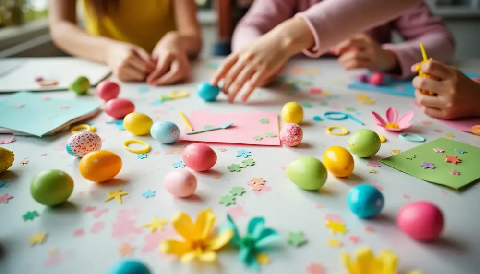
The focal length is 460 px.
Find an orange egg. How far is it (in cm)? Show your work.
Pixel: (100, 166)
Edges: (78, 168), (121, 162)
Apparent span = √((121 - 78)² + (168 - 162)²) = 43 px
Physical span ≈ 5.2 cm
Distance from the camera = focal length · physical span / apparent span = 460 · 5.2 / 43 = 55.6 cm
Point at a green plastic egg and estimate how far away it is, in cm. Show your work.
Pixel: (52, 187)
Edges: (30, 191), (73, 184)
Apparent span = √((73 - 30)² + (191 - 184)²) = 44 px
Physical span ≈ 4.7 cm
Distance from the camera = focal length · physical span / apparent span = 460 · 4.7 / 44 = 49.1 cm
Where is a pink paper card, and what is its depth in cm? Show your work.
Pixel: (237, 131)
Edges: (185, 126), (277, 129)
Apparent span = √((277 - 185)² + (129 - 126)²) = 92 px
Physical span ≈ 14.1 cm
Distance from the camera = focal length · physical span / apparent span = 460 · 14.1 / 92 = 70.5 cm
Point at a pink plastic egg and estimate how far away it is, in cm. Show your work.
Pixel: (421, 220)
Edges: (398, 213), (443, 227)
Apparent span = √((443 - 398)² + (227 - 213)²) = 47 px
Physical span ≈ 4.6 cm
Distance from the camera = focal length · physical span / apparent span = 460 · 4.6 / 47 = 45.0 cm
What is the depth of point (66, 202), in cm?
51.4
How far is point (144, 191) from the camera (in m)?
0.535
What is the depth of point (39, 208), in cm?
50.4
